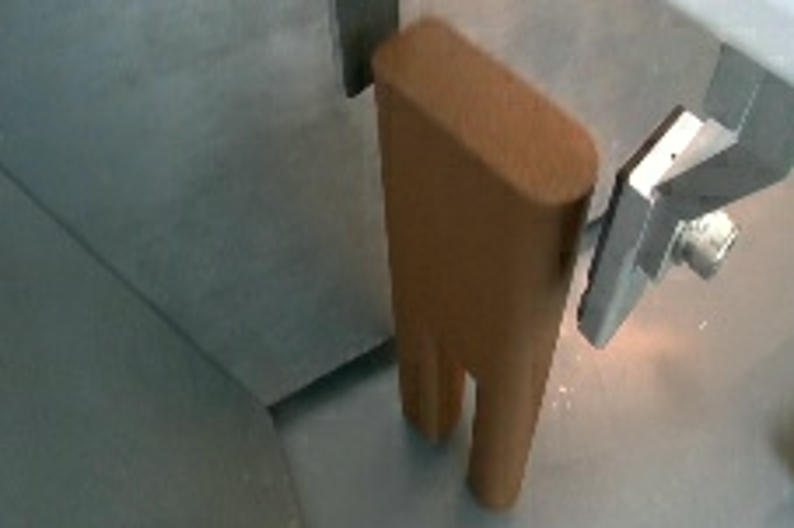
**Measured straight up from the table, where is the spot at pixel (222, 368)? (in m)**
It's 0.027 m up.

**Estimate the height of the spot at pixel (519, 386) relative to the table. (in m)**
It's 0.088 m up.

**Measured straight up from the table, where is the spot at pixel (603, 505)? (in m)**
It's 0.000 m up.

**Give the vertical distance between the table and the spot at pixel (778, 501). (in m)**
Its height is 0.000 m.

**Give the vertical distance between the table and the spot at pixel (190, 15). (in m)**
It's 0.104 m up.

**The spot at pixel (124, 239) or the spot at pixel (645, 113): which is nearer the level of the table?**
It's the spot at pixel (645, 113).

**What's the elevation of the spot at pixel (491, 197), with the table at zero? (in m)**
Its height is 0.143 m.

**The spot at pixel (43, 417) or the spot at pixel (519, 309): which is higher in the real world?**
The spot at pixel (519, 309) is higher.

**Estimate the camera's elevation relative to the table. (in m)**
It's 0.239 m up.

